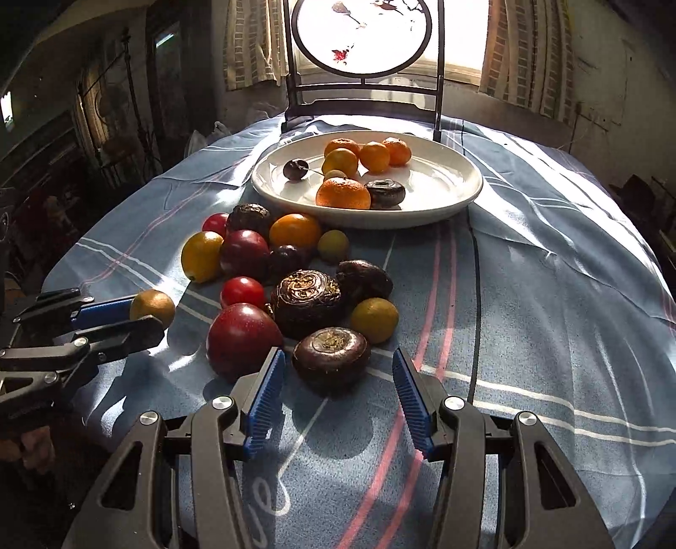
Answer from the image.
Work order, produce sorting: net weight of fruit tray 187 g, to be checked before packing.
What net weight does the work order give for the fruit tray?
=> The work order gives a net weight of 187 g.
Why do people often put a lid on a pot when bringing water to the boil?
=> A lid traps heat and steam, so the water boils sooner and less energy is used.
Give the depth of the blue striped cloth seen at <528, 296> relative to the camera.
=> 0.162 meters
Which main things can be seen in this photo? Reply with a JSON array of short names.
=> ["oval plate", "orange fruits", "red fruits", "dark brown round items", "tablecloth", "chair", "curtains", "gripper jaws"]
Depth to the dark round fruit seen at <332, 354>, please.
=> 0.118 meters
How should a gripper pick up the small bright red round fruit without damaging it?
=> Gently, with a light, even squeeze.
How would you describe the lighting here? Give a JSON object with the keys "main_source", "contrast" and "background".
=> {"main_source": "daylight from the window", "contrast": "high", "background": "dim at the sides"}
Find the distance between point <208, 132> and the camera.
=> 1.181 meters
